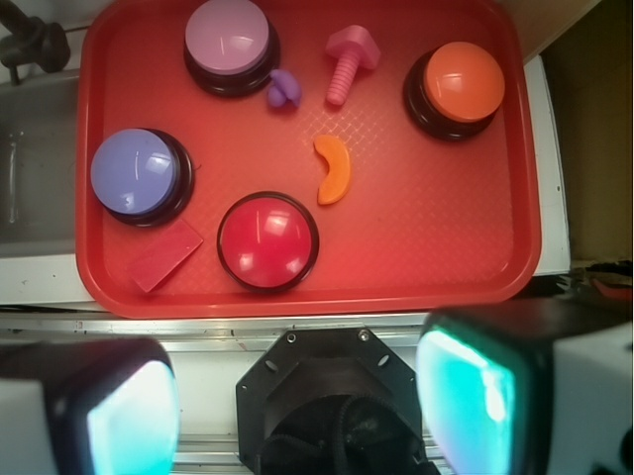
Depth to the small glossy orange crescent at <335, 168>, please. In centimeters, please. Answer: 28.0 centimeters.
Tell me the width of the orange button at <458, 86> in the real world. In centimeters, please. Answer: 7.1 centimeters.
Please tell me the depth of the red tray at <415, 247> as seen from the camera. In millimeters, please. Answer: 292 millimeters.
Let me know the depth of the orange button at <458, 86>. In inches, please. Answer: 10.4 inches.
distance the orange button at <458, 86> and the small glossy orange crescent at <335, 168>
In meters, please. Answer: 0.123 meters.
